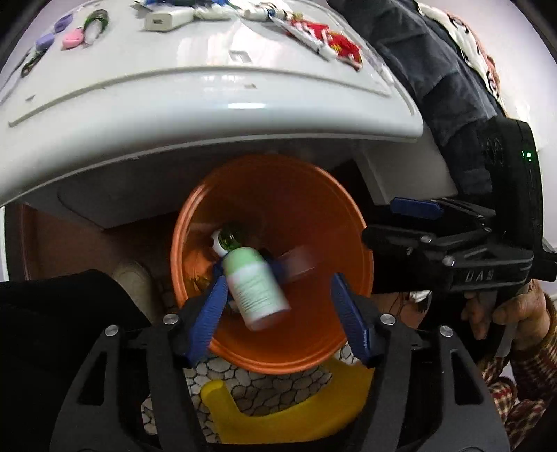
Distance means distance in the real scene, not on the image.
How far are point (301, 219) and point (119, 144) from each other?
0.961ft

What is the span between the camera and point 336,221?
297 millimetres

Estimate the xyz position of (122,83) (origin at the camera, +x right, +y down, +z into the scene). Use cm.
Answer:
(-12.4, -11.2, 10.5)

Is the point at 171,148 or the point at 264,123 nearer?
the point at 171,148

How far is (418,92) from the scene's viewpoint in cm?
29.3

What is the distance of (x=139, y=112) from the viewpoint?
10.6cm

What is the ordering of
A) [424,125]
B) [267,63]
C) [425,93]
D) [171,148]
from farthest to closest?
[424,125] → [425,93] → [267,63] → [171,148]

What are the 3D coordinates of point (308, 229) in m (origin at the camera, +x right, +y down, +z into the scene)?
(0.049, 0.006, 0.354)

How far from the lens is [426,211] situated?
176mm

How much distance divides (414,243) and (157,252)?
17.68 inches

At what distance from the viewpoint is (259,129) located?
14.9 cm

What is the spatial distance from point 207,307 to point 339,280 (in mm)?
67

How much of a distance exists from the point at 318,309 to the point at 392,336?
0.25 m

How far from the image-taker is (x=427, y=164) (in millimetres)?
369

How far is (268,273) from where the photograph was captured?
222 millimetres

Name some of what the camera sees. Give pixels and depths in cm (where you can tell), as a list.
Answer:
- yellow stool [285,413]
- orange bin [313,333]: 25.1 cm
- white charger [167,17]

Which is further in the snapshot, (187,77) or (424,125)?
(424,125)

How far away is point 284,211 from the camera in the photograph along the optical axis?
36.6cm
